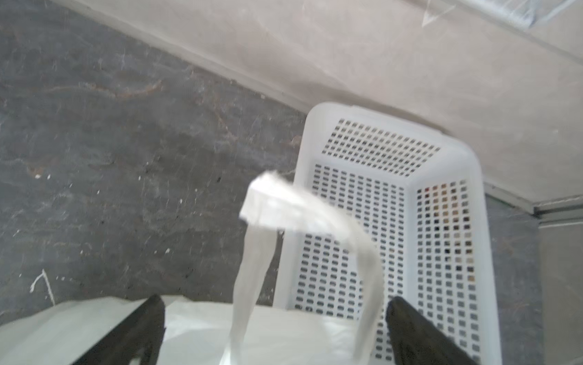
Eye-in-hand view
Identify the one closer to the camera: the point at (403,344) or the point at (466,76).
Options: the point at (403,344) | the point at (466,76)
the point at (403,344)
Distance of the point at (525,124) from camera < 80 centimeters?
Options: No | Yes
Yes
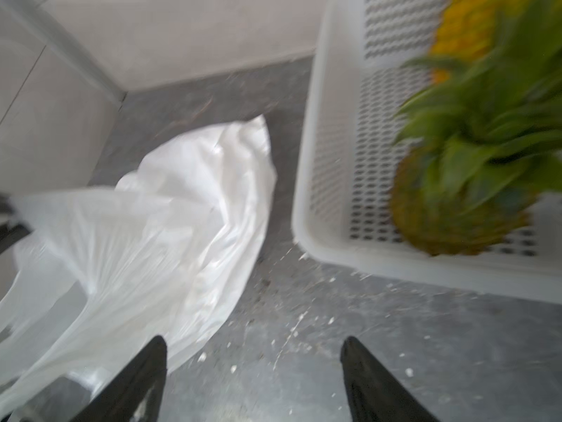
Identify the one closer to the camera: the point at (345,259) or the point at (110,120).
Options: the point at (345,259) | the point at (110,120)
the point at (345,259)
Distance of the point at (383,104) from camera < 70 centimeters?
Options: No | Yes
Yes
